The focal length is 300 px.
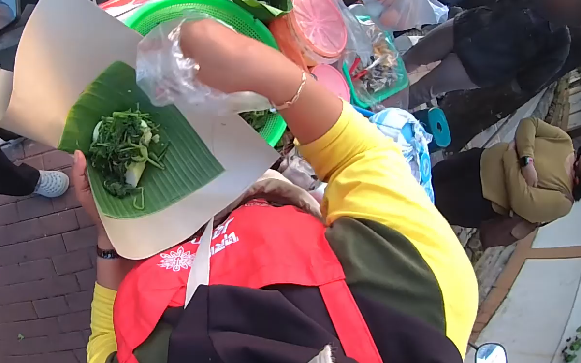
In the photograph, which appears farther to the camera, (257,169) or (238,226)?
(257,169)

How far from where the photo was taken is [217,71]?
26.1cm

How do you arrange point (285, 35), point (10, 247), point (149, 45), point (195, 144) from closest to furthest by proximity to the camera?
point (149, 45) → point (195, 144) → point (285, 35) → point (10, 247)

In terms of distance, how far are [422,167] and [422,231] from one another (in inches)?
16.44

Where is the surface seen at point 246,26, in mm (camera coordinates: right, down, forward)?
(-82, -324, 558)

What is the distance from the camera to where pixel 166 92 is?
273 mm

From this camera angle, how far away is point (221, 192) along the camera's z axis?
0.375 metres

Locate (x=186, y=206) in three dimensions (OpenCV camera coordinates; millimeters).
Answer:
(-131, 35, 364)

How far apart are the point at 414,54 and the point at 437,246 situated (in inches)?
68.99

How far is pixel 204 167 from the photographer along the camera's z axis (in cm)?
38.0

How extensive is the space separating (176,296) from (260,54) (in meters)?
0.247

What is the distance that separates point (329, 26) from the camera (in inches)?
24.64

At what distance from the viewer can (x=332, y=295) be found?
21.1 cm

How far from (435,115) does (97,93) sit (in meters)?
1.750

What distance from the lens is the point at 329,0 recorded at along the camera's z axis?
2.020 ft

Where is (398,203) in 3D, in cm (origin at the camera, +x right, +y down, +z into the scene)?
(10.4, 2.3, 27.1)

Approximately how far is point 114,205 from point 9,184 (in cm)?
77.1

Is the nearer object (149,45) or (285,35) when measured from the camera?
(149,45)

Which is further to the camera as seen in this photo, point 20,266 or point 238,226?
point 20,266

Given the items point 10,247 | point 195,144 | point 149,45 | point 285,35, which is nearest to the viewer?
point 149,45

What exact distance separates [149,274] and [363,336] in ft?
0.690

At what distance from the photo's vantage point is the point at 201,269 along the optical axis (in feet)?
0.938

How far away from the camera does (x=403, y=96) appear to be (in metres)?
1.071
